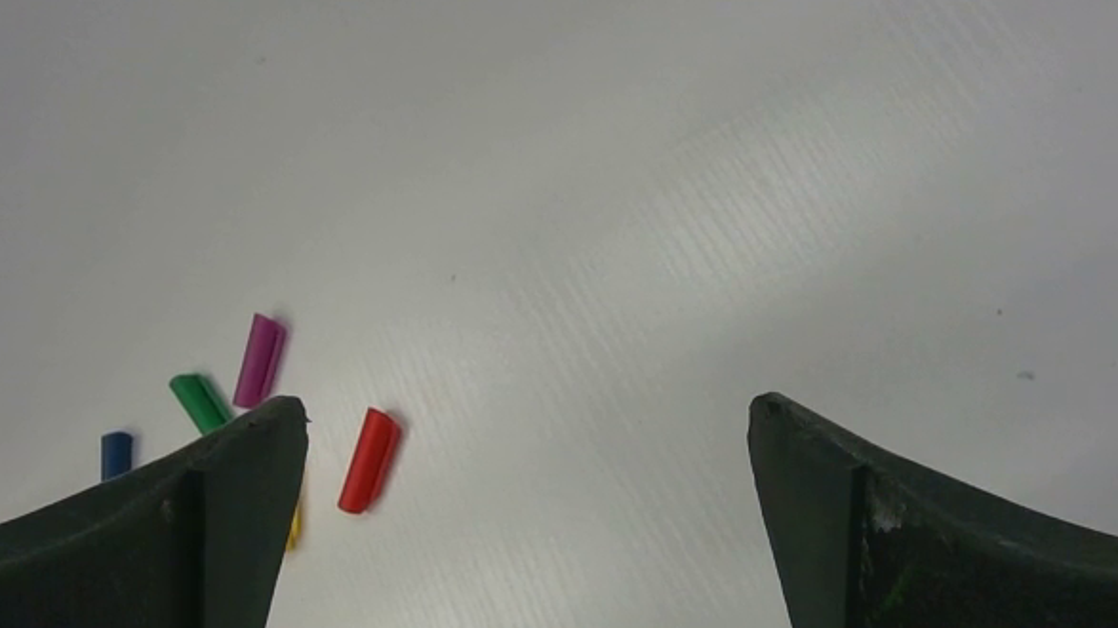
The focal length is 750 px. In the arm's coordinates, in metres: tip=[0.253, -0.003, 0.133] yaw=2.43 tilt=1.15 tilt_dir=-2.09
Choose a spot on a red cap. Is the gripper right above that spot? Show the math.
Red cap: at (368, 459)
Spot straight below the gripper: (672, 446)
Error right in the picture ≈ -0.119 m
Error up in the picture ≈ -0.002 m
Picture right, in the arm's axes = (cos(yaw), sin(yaw)) = (cos(2.43), sin(2.43)) = (-0.757, 0.653)
Picture up, in the arm's axes = (-sin(yaw), cos(yaw)) = (-0.653, -0.757)
Move = error right × picture right + error up × picture up = -0.119 × (-0.757, 0.653) + (-0.002) × (-0.653, -0.757) = (0.091, -0.076) m
New position = tip + move = (0.253, -0.003) + (0.091, -0.076) = (0.344, -0.079) m
Length of the move = √(0.091² + (-0.076)²) = 0.119 m
Lined up (within 0.02 m)? 0.119 ≥ 0.02, so no
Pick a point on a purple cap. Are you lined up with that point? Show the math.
Purple cap: at (258, 360)
Spot straight below the gripper: (672, 446)
Error right in the picture ≈ -0.177 m
Error up in the picture ≈ 0.041 m
Picture right, in the arm's axes = (cos(yaw), sin(yaw)) = (cos(2.43), sin(2.43)) = (-0.757, 0.653)
Picture up, in the arm's axes = (-sin(yaw), cos(yaw)) = (-0.653, -0.757)
Move = error right × picture right + error up × picture up = -0.177 × (-0.757, 0.653) + 0.041 × (-0.653, -0.757) = (0.107, -0.147) m
New position = tip + move = (0.253, -0.003) + (0.107, -0.147) = (0.360, -0.150) m
Length of the move = √(0.107² + (-0.147)²) = 0.182 m
Lined up (within 0.02 m)? 0.182 ≥ 0.02, so no
